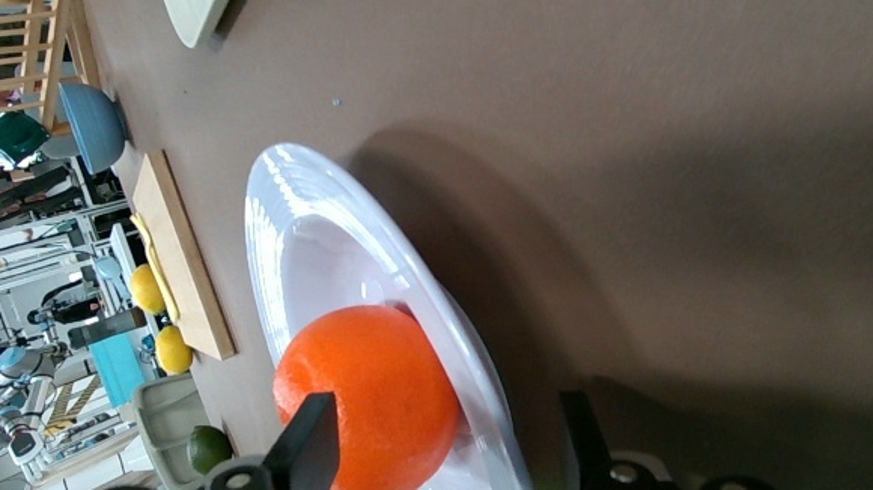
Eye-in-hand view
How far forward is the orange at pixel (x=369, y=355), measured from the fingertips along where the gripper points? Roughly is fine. 3 centimeters
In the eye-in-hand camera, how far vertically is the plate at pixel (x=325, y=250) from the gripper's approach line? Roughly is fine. up 3 centimeters
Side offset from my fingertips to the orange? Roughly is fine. left 3 centimeters
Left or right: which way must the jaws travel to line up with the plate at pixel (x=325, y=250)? left
